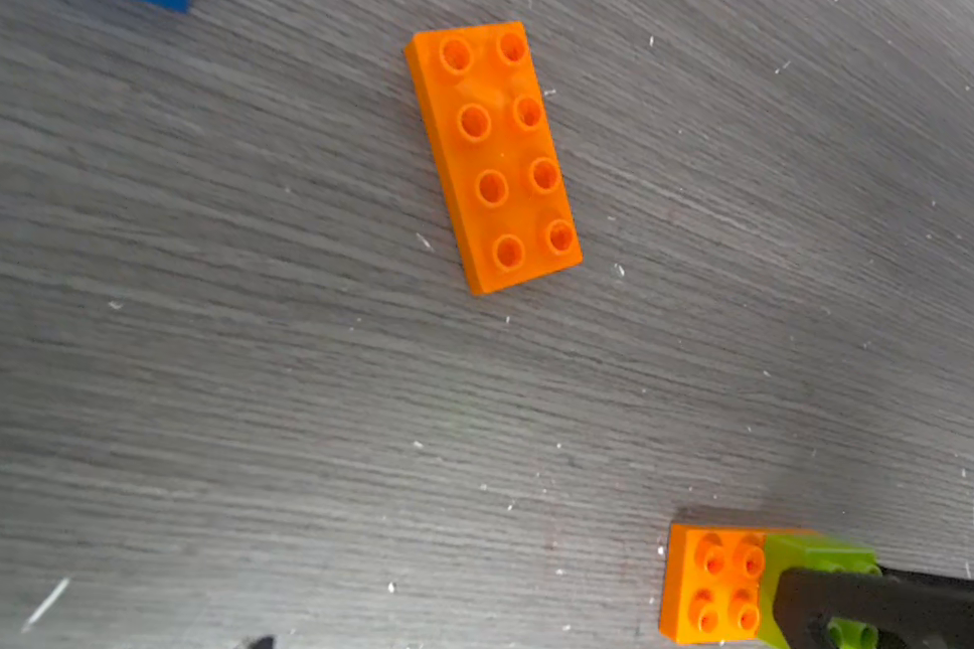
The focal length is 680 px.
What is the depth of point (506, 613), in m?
0.19
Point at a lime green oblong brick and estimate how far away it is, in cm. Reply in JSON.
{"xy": [812, 551], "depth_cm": 20.0}
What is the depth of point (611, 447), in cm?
20.5
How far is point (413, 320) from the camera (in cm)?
17.5
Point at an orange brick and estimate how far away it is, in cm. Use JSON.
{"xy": [476, 82], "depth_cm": 17.5}
